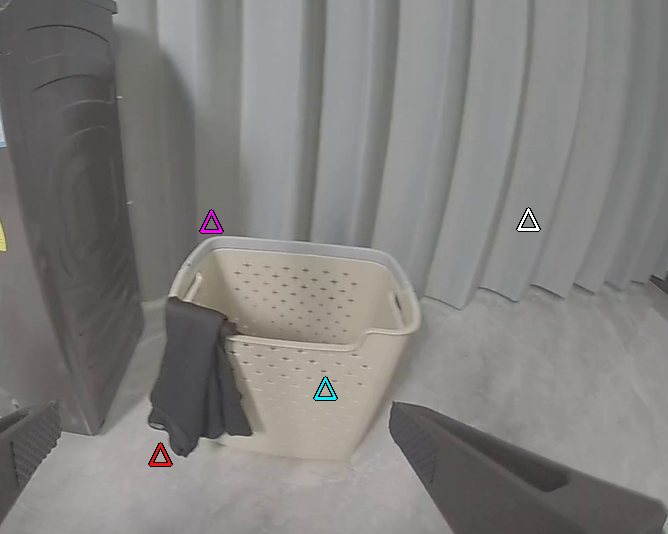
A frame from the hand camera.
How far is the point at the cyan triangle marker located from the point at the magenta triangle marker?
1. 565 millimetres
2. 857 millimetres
1. 565 millimetres

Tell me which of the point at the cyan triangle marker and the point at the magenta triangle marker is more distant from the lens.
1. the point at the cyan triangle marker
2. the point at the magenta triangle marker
2. the point at the magenta triangle marker

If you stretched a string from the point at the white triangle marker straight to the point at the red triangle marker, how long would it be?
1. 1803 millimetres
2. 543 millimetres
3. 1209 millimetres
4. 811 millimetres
3. 1209 millimetres

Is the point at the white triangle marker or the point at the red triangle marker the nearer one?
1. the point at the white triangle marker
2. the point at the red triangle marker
2. the point at the red triangle marker

